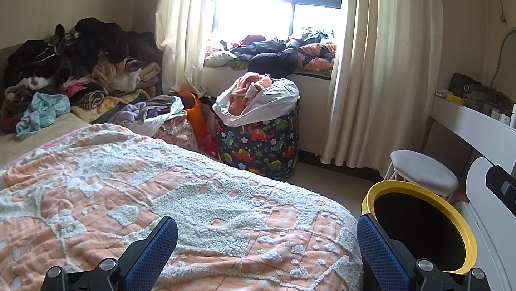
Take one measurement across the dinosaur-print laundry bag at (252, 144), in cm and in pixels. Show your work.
Real span: about 51.0 cm
Edges: (218, 149), (298, 138)
Span in the image = sqrt((298 - 218)^2 + (149 - 138)^2) = 81 px
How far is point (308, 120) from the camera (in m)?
1.474
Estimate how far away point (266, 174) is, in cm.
131.7
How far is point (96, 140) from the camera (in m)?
0.513
